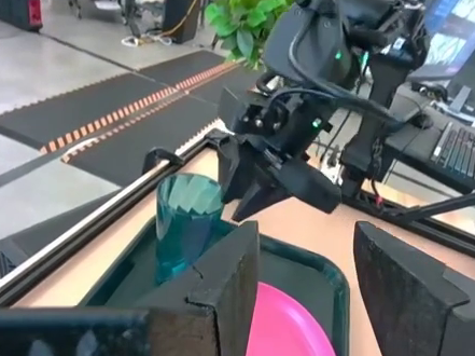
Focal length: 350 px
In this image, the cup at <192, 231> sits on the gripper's left.
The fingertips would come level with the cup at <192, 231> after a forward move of 32 centimeters.
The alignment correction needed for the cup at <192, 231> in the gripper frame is 12 centimeters to the left and 18 centimeters down.
